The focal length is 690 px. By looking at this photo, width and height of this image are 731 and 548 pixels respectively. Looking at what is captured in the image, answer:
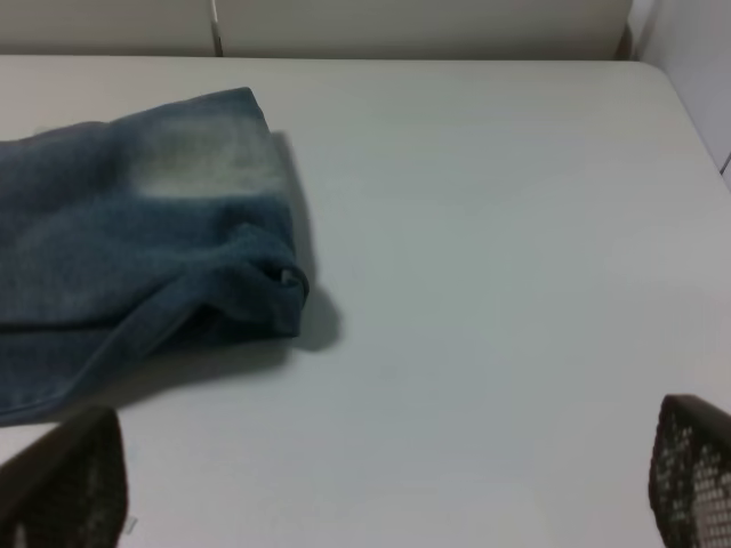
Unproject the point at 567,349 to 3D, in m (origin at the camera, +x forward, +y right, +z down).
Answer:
(0.467, 0.133, 0.050)

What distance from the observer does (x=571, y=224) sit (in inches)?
21.50

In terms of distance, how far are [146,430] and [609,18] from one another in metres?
0.580

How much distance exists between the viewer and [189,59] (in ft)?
2.200

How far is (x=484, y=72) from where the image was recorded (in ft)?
2.223

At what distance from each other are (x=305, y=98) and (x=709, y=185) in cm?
35.6

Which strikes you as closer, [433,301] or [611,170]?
[433,301]

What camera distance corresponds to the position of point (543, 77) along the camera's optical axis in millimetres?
676

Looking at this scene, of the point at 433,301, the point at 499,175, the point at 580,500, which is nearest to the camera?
the point at 580,500

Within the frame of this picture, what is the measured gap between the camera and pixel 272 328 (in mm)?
453

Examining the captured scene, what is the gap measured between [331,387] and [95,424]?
13.51 inches

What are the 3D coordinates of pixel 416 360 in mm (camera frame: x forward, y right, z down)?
(457, 32, 56)

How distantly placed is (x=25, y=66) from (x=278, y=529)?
505 mm

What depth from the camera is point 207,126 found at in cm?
55.9

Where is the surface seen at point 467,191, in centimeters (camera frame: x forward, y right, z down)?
(56.6, 8.1, -6.8)

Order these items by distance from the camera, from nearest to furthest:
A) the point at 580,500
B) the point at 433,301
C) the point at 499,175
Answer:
1. the point at 580,500
2. the point at 433,301
3. the point at 499,175

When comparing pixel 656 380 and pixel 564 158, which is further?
pixel 564 158

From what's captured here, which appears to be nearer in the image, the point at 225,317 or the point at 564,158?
the point at 225,317

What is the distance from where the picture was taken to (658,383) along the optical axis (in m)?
0.452

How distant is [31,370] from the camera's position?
0.427 meters

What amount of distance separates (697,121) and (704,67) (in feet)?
0.153

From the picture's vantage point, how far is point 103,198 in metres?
0.506

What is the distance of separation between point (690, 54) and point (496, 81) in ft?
0.572
